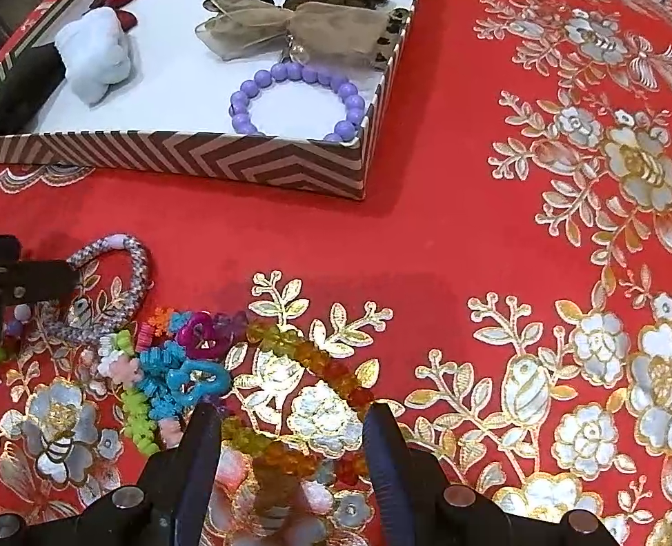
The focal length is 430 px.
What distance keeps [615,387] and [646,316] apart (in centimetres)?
3.5

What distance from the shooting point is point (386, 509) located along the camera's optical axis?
8.6cm

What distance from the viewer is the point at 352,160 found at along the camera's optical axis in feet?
0.49

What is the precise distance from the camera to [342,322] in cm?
16.0

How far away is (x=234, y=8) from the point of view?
0.20 m

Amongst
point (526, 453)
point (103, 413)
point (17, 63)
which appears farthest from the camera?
point (17, 63)

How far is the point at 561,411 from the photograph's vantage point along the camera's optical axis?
13.5cm

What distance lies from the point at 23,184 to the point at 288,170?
0.644 feet

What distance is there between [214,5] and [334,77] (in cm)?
8.9

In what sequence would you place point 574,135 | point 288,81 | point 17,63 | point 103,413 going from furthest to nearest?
point 17,63 → point 288,81 → point 574,135 → point 103,413

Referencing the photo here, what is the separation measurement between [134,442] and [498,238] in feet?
0.55

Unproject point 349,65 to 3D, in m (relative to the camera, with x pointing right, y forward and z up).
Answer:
(0.009, 0.198, 0.105)

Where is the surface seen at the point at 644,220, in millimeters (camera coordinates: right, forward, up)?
(145, 160, 27)

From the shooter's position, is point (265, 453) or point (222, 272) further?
point (222, 272)

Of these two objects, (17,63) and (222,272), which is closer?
(222,272)

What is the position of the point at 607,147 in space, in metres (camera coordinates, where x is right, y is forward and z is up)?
(0.139, 0.178, 0.066)

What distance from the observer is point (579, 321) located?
14.7cm

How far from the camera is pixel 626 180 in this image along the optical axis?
0.555ft

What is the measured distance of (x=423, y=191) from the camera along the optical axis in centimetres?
17.9

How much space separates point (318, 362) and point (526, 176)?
0.12 metres

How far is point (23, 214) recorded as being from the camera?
0.697 ft

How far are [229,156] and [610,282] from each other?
0.17 meters

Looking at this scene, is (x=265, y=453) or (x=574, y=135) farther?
(x=574, y=135)
